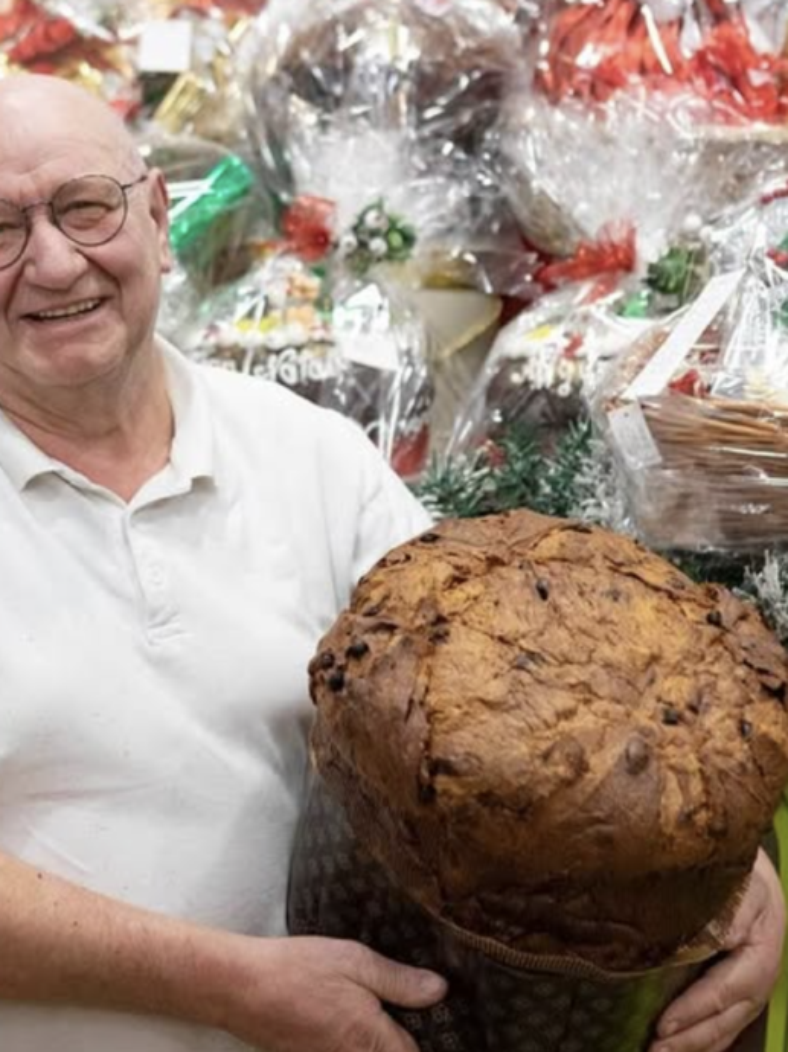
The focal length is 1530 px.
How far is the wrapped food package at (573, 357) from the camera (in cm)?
191.8
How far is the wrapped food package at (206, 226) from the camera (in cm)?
228.9
